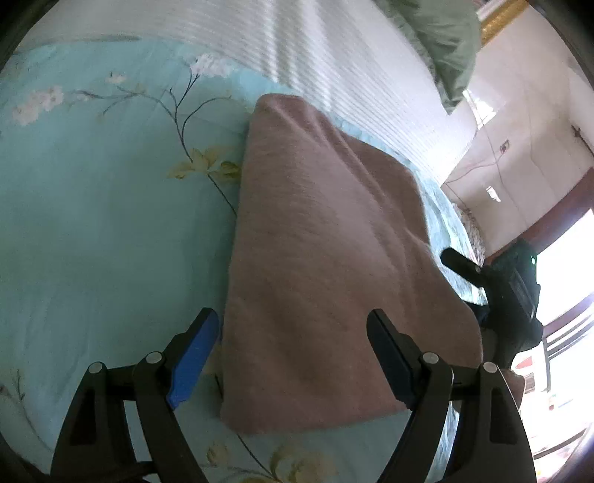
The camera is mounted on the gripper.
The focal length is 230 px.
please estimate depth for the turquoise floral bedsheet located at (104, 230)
Roughly 10.9 centimetres.
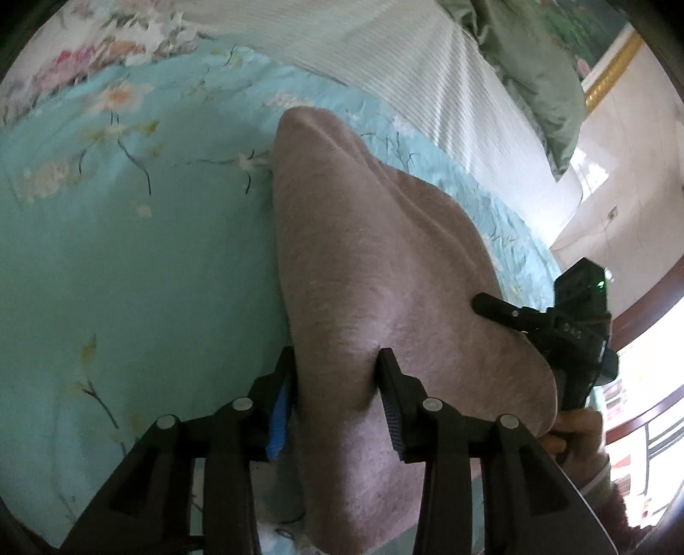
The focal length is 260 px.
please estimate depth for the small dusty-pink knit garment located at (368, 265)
Roughly 13.5 centimetres.
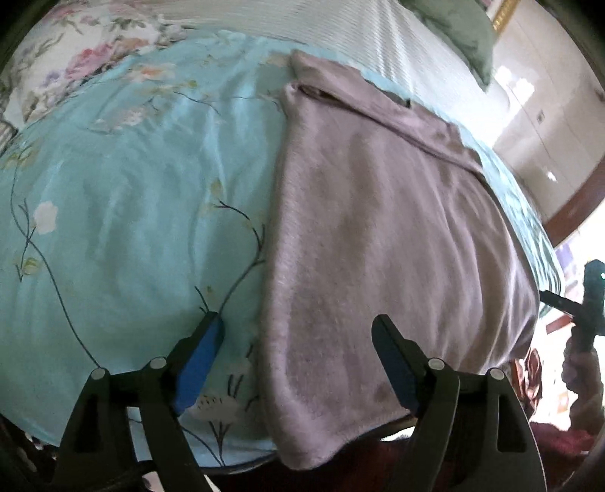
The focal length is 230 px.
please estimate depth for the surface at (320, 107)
Roughly 26.9 centimetres.
